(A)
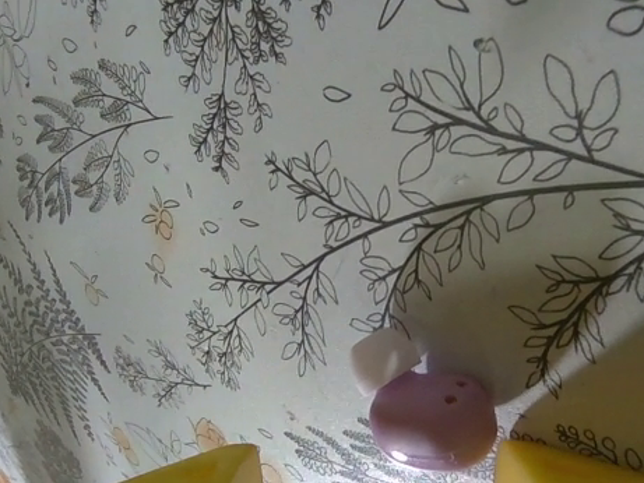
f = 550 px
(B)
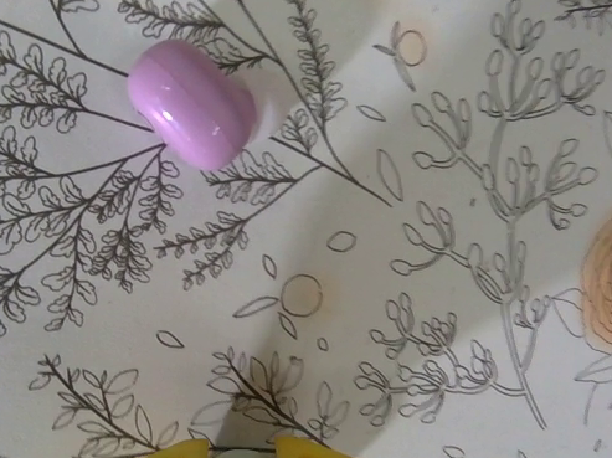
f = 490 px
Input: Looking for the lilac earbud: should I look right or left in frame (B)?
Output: Left
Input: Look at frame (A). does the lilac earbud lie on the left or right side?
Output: Right
